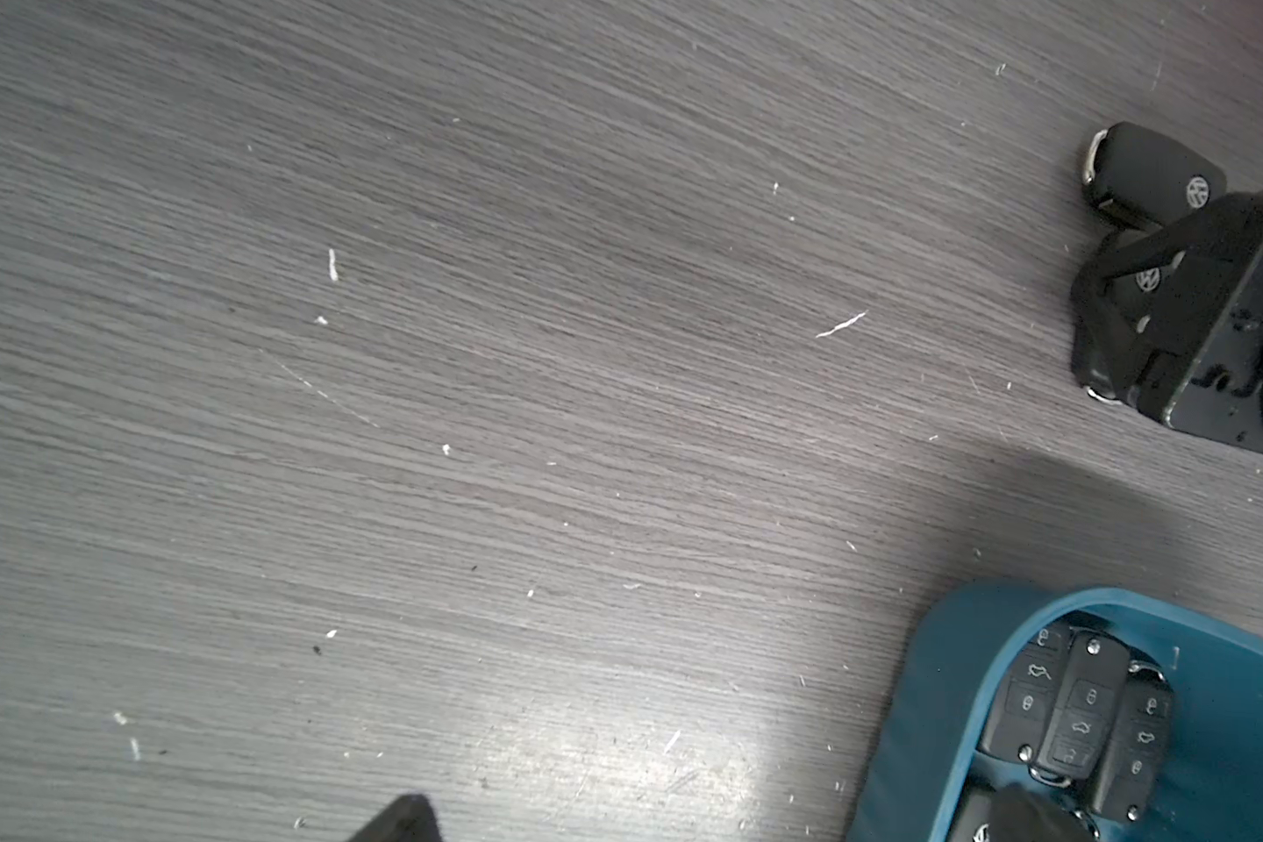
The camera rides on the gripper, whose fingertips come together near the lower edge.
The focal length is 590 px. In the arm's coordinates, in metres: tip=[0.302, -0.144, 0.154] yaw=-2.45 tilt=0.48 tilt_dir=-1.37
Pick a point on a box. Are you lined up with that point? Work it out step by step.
Box: at (900, 811)
Spot straight below the gripper: (618, 619)
Gap right in the image: about 0.100 m
Gap up in the image: about -0.063 m
Image right, in the arm's axes = (cos(yaw), sin(yaw)) = (cos(-2.45), sin(-2.45)) = (-0.770, -0.638)
Image up, in the arm's axes = (-sin(yaw), cos(yaw)) = (0.638, -0.770)
Move = gap right * image right + gap up * image up = 0.100 * (-0.770, -0.638) + (-0.063) * (0.638, -0.770) = (-0.117, -0.015) m
New position = tip + move = (0.302, -0.144) + (-0.117, -0.015) = (0.185, -0.159) m
Length of the move = sqrt((-0.117)^2 + (-0.015)^2) = 0.118 m
Lined up (within 0.02 m)? 0.118 >= 0.02, so no
